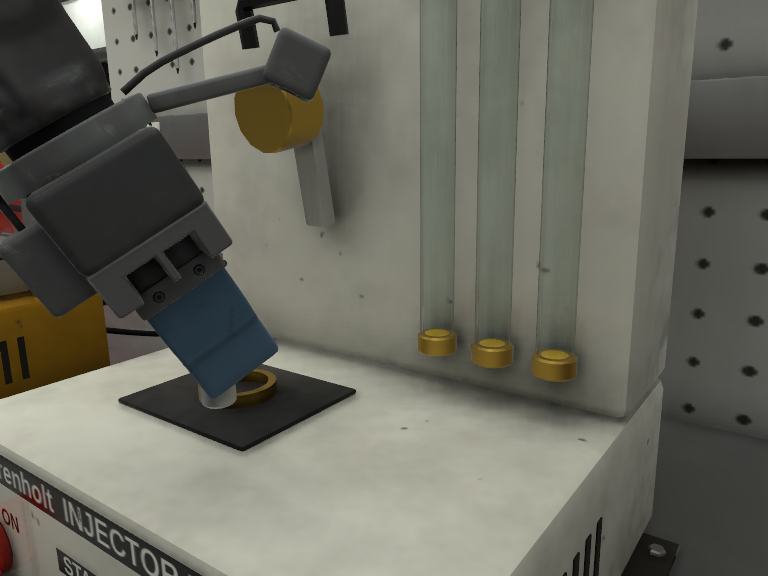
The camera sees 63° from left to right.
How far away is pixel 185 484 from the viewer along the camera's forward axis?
11.99 inches

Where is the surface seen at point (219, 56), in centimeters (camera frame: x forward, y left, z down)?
(50.1, 13.3, -18.7)

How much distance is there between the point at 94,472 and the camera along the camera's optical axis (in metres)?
0.317

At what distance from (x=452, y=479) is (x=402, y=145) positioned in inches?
8.65

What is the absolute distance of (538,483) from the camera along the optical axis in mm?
301

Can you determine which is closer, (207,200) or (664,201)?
(664,201)

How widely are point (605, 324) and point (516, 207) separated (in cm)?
8.6

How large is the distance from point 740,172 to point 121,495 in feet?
1.856

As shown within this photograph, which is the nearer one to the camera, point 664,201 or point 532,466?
point 532,466

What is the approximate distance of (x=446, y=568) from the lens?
241mm

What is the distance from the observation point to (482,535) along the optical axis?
26.1 centimetres

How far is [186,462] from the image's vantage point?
0.326 m

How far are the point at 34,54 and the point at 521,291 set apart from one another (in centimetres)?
27.9

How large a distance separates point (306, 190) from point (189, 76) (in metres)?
0.659

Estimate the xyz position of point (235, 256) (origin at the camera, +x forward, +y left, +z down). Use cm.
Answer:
(53.6, 12.8, -2.7)

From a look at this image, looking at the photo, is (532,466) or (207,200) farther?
(207,200)

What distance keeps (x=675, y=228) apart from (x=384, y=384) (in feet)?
0.716

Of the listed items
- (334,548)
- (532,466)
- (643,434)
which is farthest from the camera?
(643,434)

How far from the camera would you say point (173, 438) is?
353 mm

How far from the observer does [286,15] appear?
452 millimetres

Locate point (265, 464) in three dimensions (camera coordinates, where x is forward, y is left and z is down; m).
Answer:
(0.323, 0.062, 0.092)

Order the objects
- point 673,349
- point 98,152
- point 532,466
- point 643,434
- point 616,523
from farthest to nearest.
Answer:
point 673,349
point 643,434
point 616,523
point 532,466
point 98,152

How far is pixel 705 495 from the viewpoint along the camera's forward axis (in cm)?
50.5
